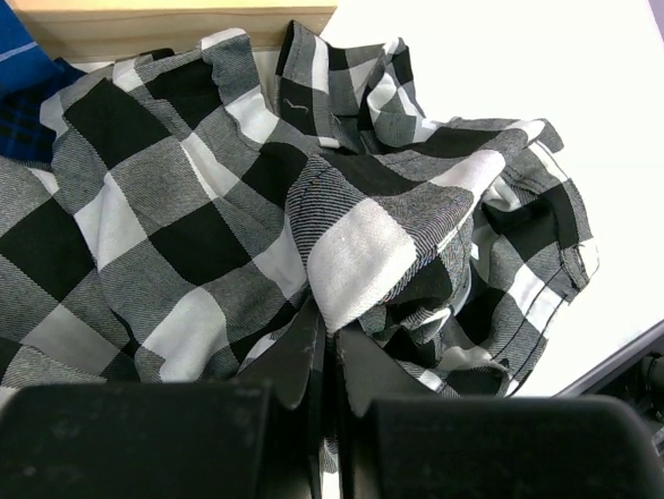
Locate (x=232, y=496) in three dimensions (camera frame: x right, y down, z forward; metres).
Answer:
(-0.007, 0.018, 0.032)

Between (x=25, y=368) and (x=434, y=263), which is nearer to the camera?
(x=434, y=263)

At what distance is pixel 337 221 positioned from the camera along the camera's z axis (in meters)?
0.129

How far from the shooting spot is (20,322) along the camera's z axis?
0.207 meters

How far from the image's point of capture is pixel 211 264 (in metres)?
0.240

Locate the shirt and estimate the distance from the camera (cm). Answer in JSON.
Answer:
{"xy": [360, 259], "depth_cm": 12.2}

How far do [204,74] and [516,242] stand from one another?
0.200 meters

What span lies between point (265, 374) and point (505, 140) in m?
0.161

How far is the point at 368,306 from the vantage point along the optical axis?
0.387ft

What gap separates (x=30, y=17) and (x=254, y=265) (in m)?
0.173

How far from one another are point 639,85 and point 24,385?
662mm

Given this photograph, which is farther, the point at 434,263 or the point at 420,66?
the point at 420,66

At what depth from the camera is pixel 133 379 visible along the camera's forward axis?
0.729ft

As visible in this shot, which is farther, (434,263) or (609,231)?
(609,231)

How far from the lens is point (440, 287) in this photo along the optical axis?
0.143 meters

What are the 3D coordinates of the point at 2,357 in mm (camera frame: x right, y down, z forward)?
(-134, 44, 176)

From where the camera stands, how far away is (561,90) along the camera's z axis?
1.538 ft

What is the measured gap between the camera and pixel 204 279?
23.6 cm
